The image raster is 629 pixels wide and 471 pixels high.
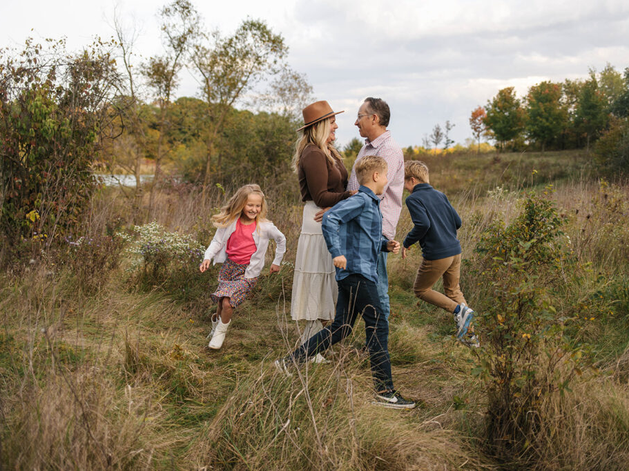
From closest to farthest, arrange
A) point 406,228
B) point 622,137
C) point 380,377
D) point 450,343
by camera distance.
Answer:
point 380,377 → point 450,343 → point 406,228 → point 622,137

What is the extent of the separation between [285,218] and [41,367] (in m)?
3.92

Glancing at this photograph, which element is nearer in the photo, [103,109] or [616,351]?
[616,351]

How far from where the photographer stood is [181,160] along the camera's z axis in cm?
2087

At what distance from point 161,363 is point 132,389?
2.10 feet

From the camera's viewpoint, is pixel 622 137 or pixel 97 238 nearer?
pixel 97 238

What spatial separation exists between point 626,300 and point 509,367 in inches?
112

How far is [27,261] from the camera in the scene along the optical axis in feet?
15.6

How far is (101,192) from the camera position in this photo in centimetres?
612

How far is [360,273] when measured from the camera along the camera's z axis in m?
2.96

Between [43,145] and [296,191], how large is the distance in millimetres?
9753

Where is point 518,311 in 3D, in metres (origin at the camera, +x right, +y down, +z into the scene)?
(1.09, 0.40, 2.59)

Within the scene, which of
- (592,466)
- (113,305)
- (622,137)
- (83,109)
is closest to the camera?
(592,466)

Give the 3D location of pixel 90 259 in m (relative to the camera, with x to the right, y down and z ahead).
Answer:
(-2.15, 0.23, 4.80)

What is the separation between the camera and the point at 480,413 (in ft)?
8.65

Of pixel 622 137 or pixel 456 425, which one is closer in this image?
pixel 456 425

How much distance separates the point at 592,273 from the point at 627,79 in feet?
93.5

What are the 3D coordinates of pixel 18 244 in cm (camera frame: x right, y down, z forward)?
(-293, 9, 496)

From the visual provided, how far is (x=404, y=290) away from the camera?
6.05m

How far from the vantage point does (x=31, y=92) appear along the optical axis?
5061mm

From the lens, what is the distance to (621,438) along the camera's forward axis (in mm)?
2474

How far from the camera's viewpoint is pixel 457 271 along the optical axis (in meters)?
4.18

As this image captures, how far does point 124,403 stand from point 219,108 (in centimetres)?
1617
